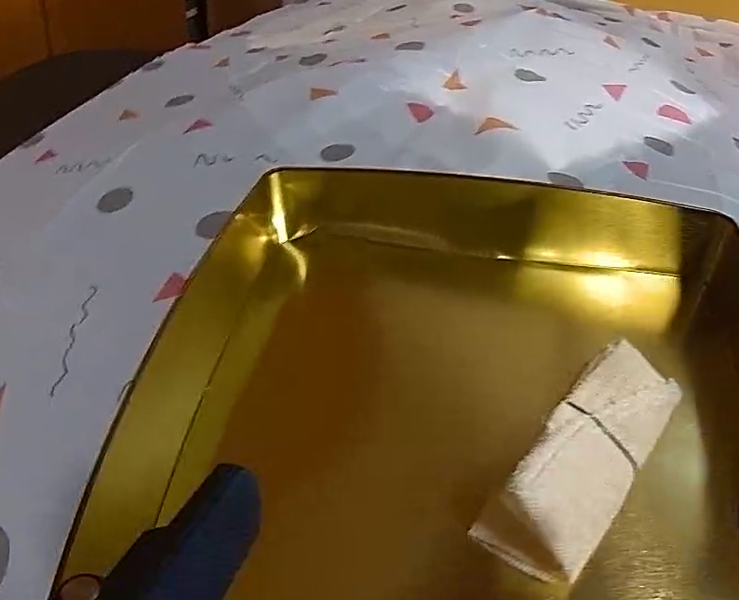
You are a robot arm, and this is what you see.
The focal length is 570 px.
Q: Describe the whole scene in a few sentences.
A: A shiny gold tray with raised sides sits on a white covering printed with grey dots, red and orange shapes and squiggles. A folded beige bundle with a thin dark line across it lies in the tray on the right. A dark blue and black gripper finger reaches in at the lower left.
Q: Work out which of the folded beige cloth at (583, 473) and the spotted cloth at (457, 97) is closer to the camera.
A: the folded beige cloth
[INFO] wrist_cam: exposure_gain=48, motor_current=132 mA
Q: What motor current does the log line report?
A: 132 mA
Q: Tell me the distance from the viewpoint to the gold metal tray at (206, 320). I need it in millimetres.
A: 270 mm
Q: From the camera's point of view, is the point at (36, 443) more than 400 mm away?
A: nope
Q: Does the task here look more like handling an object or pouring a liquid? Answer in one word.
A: Handling
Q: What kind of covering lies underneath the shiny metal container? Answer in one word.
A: Tablecloth
